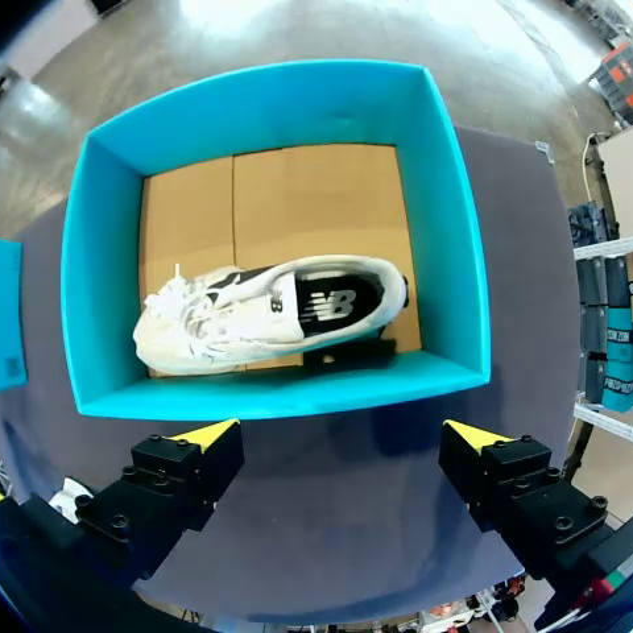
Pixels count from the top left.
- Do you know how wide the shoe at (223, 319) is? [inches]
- My estimate is 2.8 inches.
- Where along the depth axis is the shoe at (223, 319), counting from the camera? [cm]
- Looks like 21.7 centimeters.
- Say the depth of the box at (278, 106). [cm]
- 21.9 centimeters, roughly.
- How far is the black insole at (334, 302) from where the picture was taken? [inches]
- Somewhere near 10.5 inches.
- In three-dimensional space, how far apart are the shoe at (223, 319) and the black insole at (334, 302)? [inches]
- It comes to 4.2 inches.
